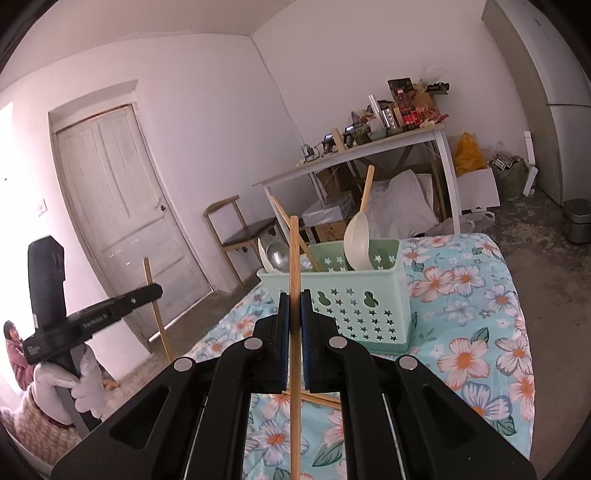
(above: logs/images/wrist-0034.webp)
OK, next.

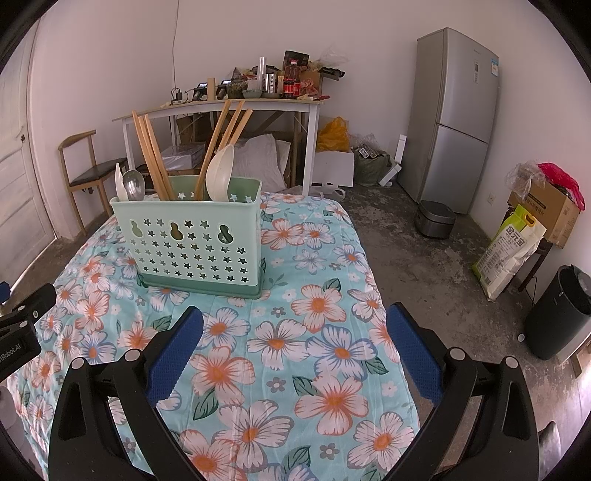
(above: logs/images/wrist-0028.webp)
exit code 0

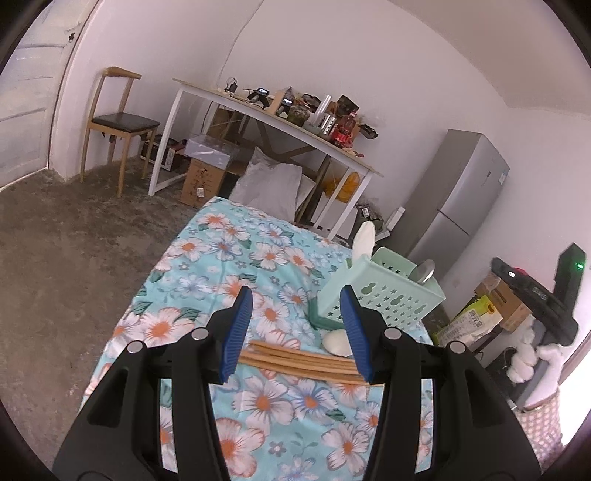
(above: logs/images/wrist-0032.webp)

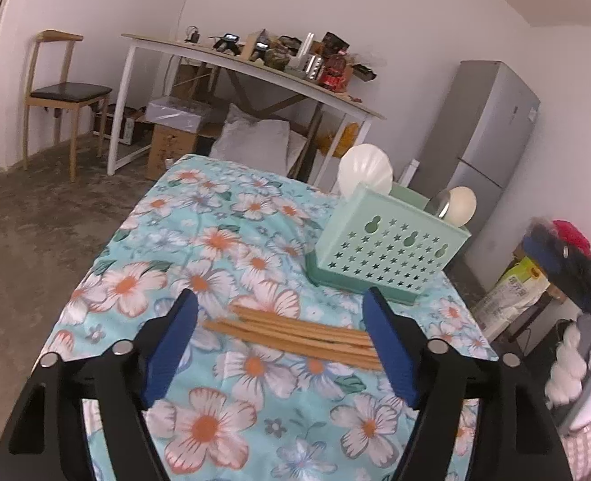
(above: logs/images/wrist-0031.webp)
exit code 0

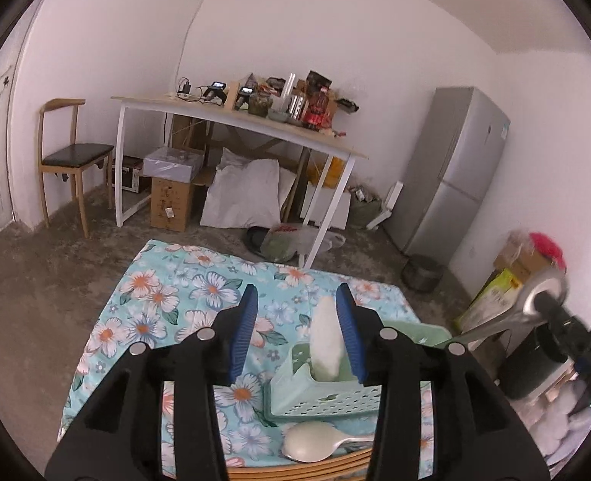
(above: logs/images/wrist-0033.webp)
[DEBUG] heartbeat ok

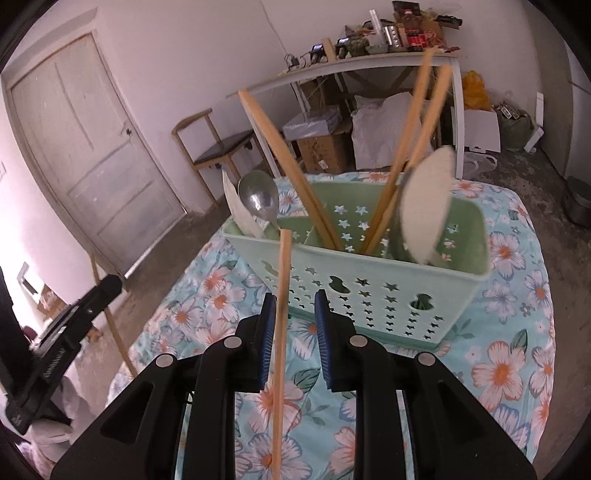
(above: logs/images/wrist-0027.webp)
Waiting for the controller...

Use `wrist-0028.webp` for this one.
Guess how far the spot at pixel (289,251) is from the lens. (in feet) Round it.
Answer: 1
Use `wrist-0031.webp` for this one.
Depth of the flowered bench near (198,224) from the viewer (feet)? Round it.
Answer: 1
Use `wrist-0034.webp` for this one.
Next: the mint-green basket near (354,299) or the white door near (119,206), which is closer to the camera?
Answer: mint-green basket
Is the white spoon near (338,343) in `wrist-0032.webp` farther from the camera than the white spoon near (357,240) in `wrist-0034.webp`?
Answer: Yes
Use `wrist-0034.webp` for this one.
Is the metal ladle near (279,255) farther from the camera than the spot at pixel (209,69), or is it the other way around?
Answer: spot at pixel (209,69)
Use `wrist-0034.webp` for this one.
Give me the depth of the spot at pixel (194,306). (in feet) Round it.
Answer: 6
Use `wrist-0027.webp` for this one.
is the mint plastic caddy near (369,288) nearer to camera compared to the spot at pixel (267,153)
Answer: Yes
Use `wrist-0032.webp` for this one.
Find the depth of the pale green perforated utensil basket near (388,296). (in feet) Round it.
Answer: 1
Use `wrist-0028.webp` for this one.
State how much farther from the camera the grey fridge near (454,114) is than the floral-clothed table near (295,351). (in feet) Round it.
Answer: 3
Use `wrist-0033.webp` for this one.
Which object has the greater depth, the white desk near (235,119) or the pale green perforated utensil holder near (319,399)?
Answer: white desk
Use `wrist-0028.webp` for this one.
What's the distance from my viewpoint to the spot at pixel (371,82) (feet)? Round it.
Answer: 5
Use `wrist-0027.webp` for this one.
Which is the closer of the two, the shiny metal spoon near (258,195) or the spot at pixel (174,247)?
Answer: shiny metal spoon near (258,195)
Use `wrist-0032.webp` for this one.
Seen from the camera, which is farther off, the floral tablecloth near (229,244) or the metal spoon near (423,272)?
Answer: floral tablecloth
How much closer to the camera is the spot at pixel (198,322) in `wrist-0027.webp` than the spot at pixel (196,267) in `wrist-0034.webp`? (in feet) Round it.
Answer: 5
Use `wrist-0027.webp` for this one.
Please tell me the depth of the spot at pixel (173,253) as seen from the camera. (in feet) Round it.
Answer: 5
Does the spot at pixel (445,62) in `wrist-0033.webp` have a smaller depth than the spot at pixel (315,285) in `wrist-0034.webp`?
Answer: No
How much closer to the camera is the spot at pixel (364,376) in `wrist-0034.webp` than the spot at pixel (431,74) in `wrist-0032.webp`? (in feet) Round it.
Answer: 5
